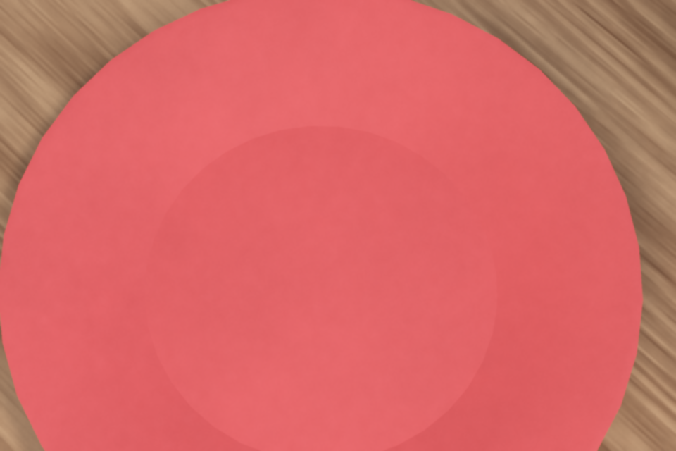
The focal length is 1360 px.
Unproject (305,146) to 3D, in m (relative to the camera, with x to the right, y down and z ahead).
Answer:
(-0.011, -0.028, 0.473)

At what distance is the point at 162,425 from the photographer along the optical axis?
433 mm

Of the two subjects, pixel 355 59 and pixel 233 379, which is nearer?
pixel 233 379

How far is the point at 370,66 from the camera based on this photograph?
475 mm

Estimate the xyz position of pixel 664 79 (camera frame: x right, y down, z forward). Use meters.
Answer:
(0.118, -0.053, 0.490)

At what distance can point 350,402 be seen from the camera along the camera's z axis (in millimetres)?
441

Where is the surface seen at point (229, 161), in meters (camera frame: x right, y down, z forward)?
(-0.038, -0.022, 0.471)

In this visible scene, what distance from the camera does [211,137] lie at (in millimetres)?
471

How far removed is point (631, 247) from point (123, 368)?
17.0 cm

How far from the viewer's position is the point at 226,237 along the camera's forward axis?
46.1 centimetres

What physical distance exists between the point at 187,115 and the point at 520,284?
0.128 m

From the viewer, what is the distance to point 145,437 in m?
0.428

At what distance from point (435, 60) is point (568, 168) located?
0.060 m

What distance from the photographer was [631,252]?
0.442 m

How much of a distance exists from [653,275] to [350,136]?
0.115m

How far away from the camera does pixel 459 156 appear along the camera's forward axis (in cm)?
47.0

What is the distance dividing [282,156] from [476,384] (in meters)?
0.103

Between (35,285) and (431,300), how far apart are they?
130mm

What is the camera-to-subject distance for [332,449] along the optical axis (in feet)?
1.429
